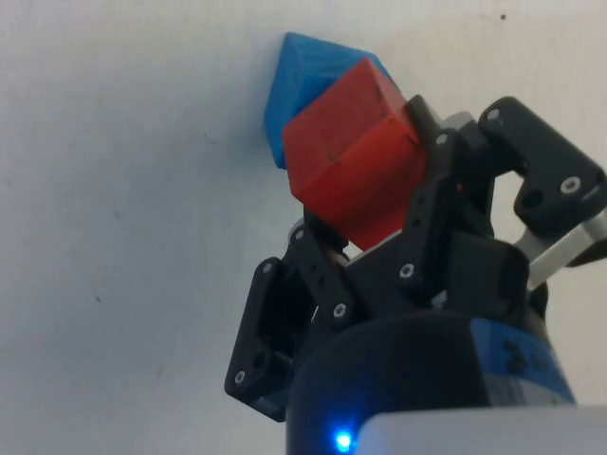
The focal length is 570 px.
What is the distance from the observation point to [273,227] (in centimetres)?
36.1

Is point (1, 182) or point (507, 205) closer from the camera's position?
point (1, 182)

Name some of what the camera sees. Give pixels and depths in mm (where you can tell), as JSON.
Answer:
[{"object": "red cube", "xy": [356, 151]}, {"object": "blue cube", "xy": [303, 71], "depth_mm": 252}]

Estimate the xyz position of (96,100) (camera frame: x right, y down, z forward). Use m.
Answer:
(-0.105, -0.068, 0.291)

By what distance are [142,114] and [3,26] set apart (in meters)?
0.072

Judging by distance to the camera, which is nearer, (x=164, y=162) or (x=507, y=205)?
(x=164, y=162)

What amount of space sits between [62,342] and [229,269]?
12.5cm

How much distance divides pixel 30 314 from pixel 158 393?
0.119 metres

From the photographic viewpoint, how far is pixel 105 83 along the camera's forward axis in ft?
0.939

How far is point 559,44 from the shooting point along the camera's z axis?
1.037 ft

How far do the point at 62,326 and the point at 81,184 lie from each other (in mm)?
114

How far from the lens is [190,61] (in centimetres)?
28.6

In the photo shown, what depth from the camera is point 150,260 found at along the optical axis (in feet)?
1.179

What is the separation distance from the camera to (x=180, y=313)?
39.3cm

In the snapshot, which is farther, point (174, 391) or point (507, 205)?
point (174, 391)

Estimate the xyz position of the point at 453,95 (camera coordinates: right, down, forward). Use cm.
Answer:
(8.3, -8.0, 32.4)

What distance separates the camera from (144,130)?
305mm

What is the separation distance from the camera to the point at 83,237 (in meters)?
0.340
